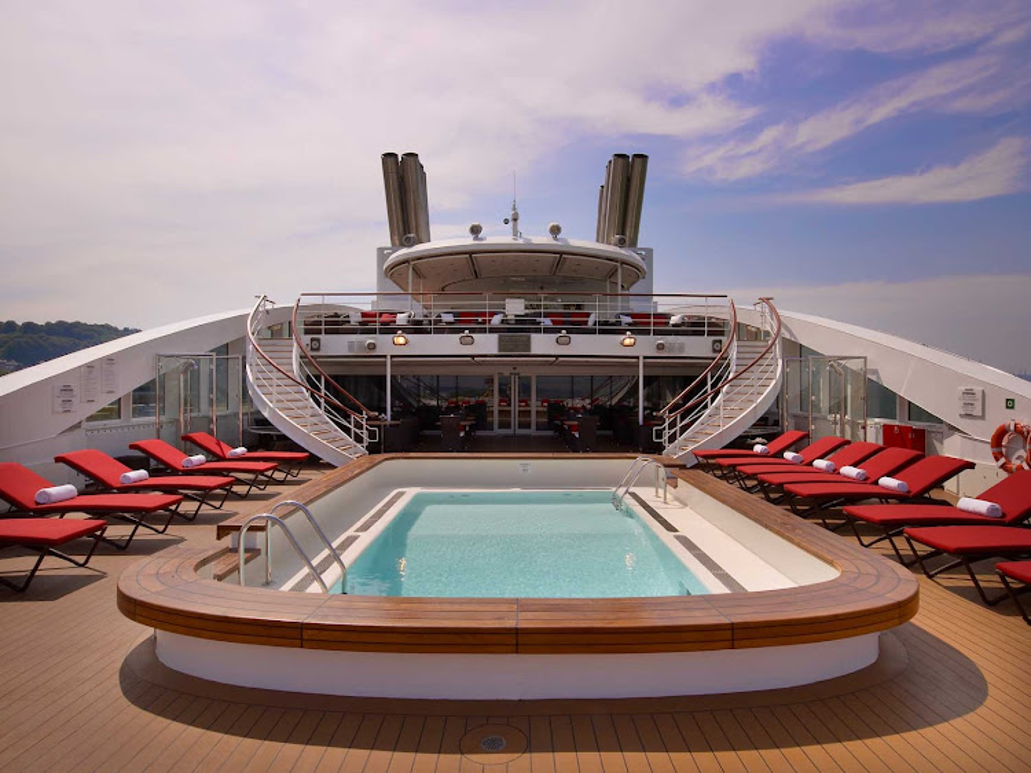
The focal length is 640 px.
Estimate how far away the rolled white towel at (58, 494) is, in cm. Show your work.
Opposite edges: (34, 498), (77, 490)
Actual size ≈ 37.9 cm
Size in pixels = √((77 - 34)² + (498 - 490)²) = 44 px
Distance from the camera = focal length × actual size / size in pixels = 640 × 37.9 / 44 = 551.3 cm
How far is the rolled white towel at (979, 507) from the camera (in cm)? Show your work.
Opposite edges: (957, 502), (1002, 512)
Actual size ≈ 38.4 cm
Size in pixels = √((1002 - 957)² + (512 - 502)²) = 46 px
Distance from the camera = focal length × actual size / size in pixels = 640 × 38.4 / 46 = 534.3 cm
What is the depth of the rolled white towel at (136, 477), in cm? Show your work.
Opposite edges: (119, 480), (148, 472)
Actual size ≈ 31.5 cm
Size in pixels = √((148 - 119)² + (480 - 472)²) = 30 px
Distance from the camera = focal length × actual size / size in pixels = 640 × 31.5 / 30 = 672.0 cm
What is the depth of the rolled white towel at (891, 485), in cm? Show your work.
Opposite edges: (878, 480), (909, 490)
Actual size ≈ 31.6 cm
Size in pixels = √((909 - 878)² + (490 - 480)²) = 33 px
Distance from the camera = focal length × actual size / size in pixels = 640 × 31.6 / 33 = 612.8 cm
